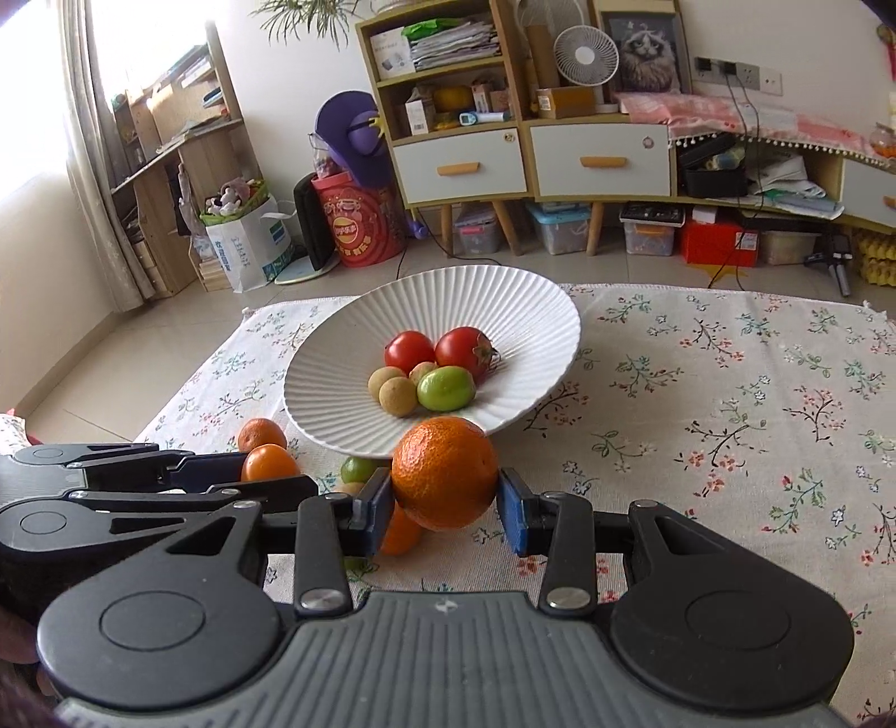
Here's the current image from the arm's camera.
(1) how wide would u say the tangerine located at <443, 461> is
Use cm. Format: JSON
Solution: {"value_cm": 3}
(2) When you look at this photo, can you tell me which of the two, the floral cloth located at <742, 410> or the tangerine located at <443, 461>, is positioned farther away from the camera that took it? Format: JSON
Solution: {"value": "floral cloth"}
